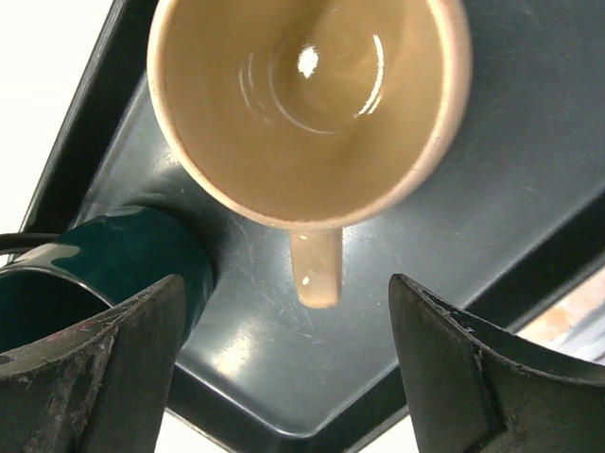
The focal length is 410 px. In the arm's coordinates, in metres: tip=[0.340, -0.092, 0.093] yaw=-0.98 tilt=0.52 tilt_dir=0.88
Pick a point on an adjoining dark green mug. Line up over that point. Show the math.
Adjoining dark green mug: pixel (80, 269)
Spot straight below the gripper: (312, 214)
Offset right in the picture: about -0.087 m
Offset up in the picture: about -0.003 m
Picture right, in the arm's axes = (cos(yaw), sin(yaw)) = (cos(-0.98), sin(-0.98)) = (0.557, -0.830)
Picture up, in the arm's axes = (-sin(yaw), cos(yaw)) = (0.830, 0.557)
Move = offset right * picture right + offset up * picture up = -0.087 * (0.557, -0.830) + (-0.003) * (0.830, 0.557) = (-0.051, 0.071) m
Goal = tip + move = (0.340, -0.092) + (-0.051, 0.071) = (0.289, -0.021) m
Length of the move = sqrt((-0.051)^2 + 0.071^2) = 0.087 m
Lined up before moving (within 0.02 m)? 0.087 >= 0.02, so no
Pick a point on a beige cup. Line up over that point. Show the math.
Beige cup: pixel (309, 90)
Spot straight below the gripper: (312, 214)
Offset right in the picture: about -0.001 m
Offset up in the picture: about 0.065 m
Picture right, in the arm's axes = (cos(yaw), sin(yaw)) = (cos(-0.98), sin(-0.98)) = (0.557, -0.830)
Picture up, in the arm's axes = (-sin(yaw), cos(yaw)) = (0.830, 0.557)
Move = offset right * picture right + offset up * picture up = -0.001 * (0.557, -0.830) + 0.065 * (0.830, 0.557) = (0.053, 0.037) m
Goal = tip + move = (0.340, -0.092) + (0.053, 0.037) = (0.393, -0.055) m
Length of the move = sqrt(0.053^2 + 0.037^2) = 0.065 m
Lined up before moving (within 0.02 m)? 0.065 >= 0.02, so no
